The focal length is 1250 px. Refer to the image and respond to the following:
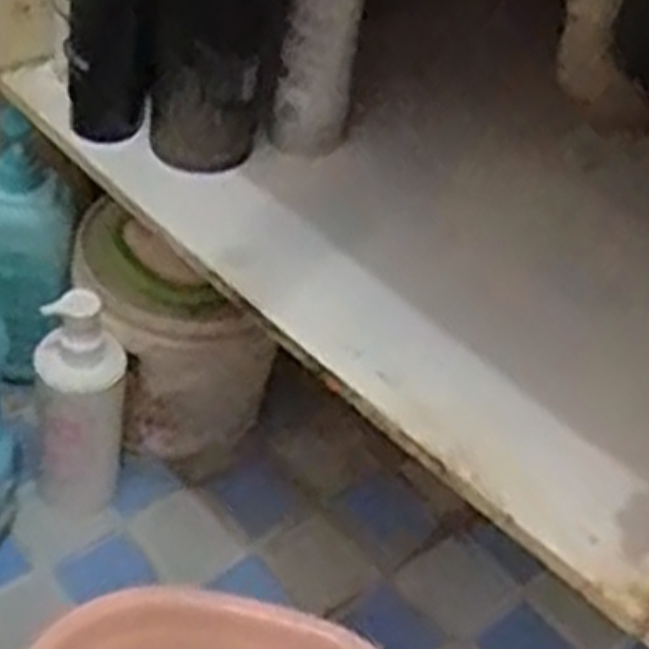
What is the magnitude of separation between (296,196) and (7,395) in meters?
0.368

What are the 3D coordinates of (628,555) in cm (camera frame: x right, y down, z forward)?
(14.1, 10.8, 60.3)

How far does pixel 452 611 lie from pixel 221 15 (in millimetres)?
512

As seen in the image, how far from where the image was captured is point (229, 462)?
1.072 m

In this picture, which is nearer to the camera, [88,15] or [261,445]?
[88,15]

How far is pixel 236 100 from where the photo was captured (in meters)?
0.779

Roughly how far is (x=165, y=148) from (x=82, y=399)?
0.215 metres

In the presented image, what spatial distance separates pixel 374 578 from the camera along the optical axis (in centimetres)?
101.7

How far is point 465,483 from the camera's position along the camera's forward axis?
628 mm

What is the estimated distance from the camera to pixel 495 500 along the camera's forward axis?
61.6cm

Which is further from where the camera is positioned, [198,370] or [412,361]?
[198,370]

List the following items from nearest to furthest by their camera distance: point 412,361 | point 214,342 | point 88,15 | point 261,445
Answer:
point 412,361 < point 88,15 < point 214,342 < point 261,445

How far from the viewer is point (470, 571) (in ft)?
3.353

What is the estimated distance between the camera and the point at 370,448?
3.544ft

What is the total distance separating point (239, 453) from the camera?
1.076 meters

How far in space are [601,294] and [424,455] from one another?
193mm

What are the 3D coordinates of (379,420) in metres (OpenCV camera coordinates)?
(0.028, 0.051, 0.662)

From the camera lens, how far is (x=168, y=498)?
1.036 m

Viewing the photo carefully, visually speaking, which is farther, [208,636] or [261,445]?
[261,445]

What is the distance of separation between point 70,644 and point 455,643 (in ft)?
1.057

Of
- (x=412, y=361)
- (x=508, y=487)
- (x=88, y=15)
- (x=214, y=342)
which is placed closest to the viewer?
(x=508, y=487)

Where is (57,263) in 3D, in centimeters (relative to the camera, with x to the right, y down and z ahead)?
(-21.7, -5.0, 99.7)

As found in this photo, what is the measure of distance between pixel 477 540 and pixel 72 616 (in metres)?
0.365
